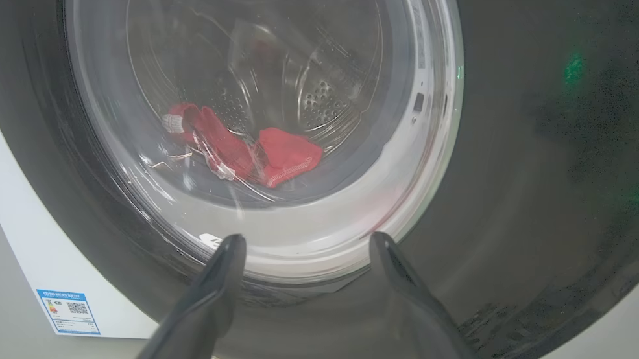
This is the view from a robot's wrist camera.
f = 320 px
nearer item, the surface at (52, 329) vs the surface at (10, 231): surface at (10, 231)
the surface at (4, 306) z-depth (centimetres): 51
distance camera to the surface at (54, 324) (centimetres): 45
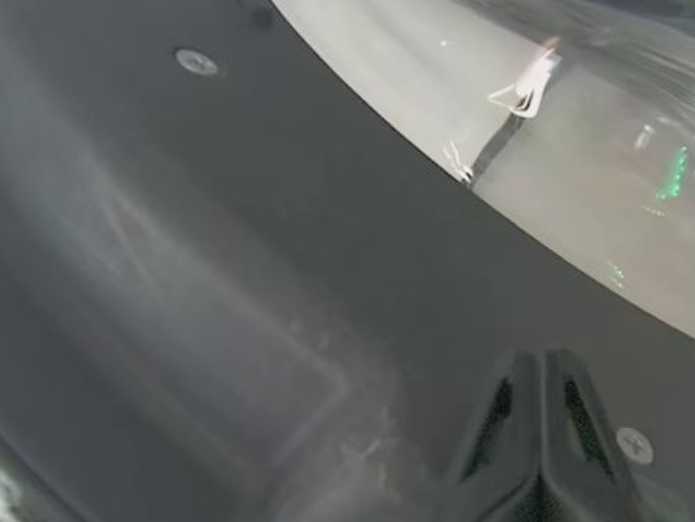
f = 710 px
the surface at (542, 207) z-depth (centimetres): 16
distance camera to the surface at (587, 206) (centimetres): 16
